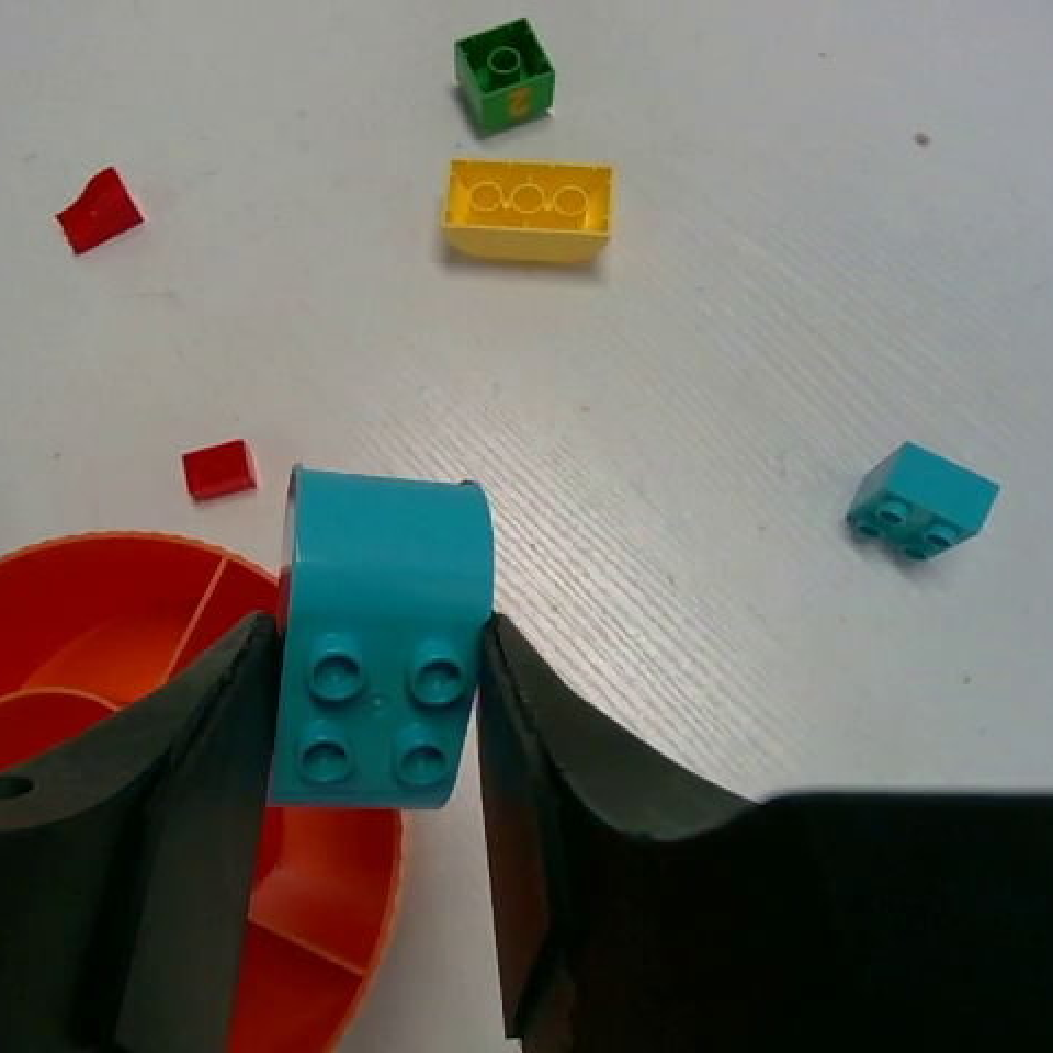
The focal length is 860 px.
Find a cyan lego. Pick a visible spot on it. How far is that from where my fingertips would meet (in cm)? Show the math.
Where the fingertips would meet: at (378, 635), depth ≈ 14.9 cm
Cyan lego: at (387, 560), depth ≈ 13.1 cm
Ahead = object depth - fingertip depth = 13.1 - 14.9 = -1.8 cm
Right of the fingertips ≈ 0.2 cm
Down from the fingertips ≈ -1.3 cm
Straight-line distance = sqrt(ahead^2 + right^2 + down^2) = sqrt((-1.8)^2 + 0.2^2 + (-1.3)^2) = 2.2 cm
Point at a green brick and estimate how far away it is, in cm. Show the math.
Pixel: (505, 71)
Edges: (463, 91), (550, 60)
Size in the image = sqrt((550 - 463)^2 + (91 - 60)^2) = 92 px
Actual size ≈ 3.6 cm
Distance from the camera = focal length * actual size / size in the image = 860 * 3.6 / 92 = 33.7 cm
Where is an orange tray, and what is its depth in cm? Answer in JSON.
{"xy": [51, 637], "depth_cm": 25.3}
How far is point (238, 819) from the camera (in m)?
0.106
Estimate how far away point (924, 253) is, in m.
0.330
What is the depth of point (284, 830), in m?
0.230
